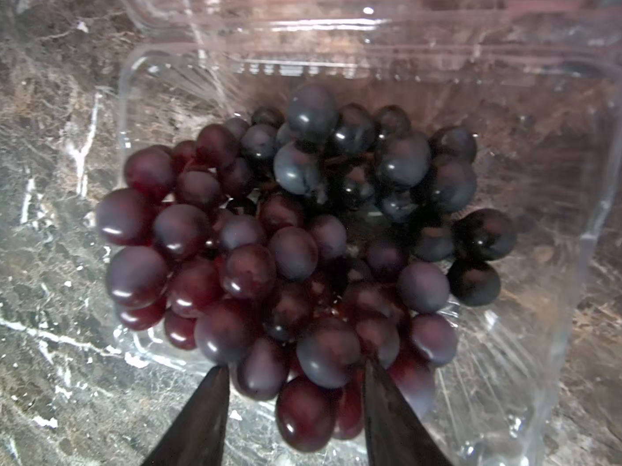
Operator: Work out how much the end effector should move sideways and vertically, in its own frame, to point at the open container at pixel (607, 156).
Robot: 128 millimetres right / 52 millimetres up
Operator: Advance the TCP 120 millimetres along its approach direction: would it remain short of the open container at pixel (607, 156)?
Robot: no
